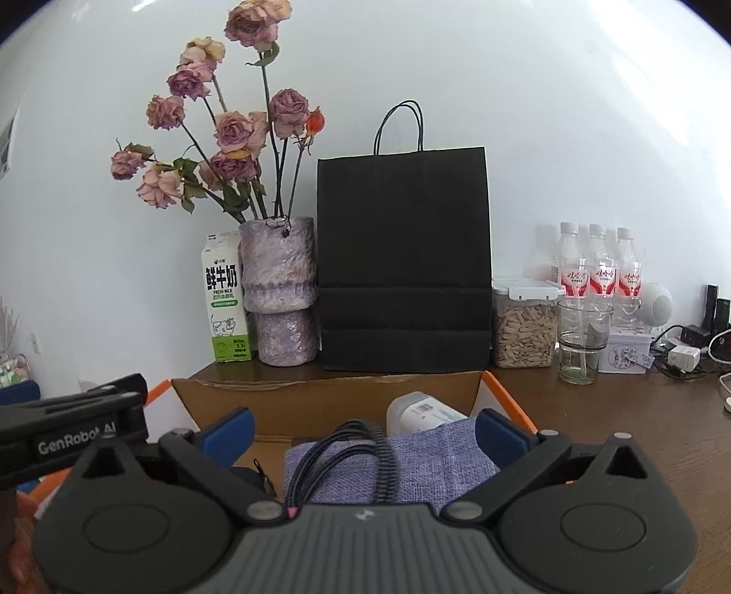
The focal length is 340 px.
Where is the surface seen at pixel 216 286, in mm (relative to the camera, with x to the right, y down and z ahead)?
(-263, -77, 553)

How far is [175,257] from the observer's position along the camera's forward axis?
0.669 metres

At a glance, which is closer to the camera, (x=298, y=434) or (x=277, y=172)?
(x=298, y=434)

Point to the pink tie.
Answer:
(290, 510)

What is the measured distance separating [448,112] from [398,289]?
0.334 metres

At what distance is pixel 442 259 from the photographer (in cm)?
46.0

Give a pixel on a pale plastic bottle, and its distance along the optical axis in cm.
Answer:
(418, 409), 25.5 cm

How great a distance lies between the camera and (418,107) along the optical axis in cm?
49.5

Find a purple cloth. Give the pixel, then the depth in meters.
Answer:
[439,457], 0.193 meters

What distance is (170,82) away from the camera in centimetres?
30.3

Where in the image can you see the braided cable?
[366, 457]

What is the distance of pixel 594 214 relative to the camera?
1.590ft

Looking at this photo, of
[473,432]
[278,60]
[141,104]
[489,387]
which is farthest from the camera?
[141,104]

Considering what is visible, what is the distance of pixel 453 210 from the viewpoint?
438 mm

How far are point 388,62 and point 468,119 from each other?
0.185 m

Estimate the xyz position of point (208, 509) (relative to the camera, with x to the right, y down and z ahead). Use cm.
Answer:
(-2.9, 3.3, 5.2)

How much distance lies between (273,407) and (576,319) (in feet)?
1.359

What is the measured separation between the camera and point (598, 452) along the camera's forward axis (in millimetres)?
72

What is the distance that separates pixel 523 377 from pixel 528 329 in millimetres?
71

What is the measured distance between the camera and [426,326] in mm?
488

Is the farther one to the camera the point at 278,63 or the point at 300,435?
the point at 278,63
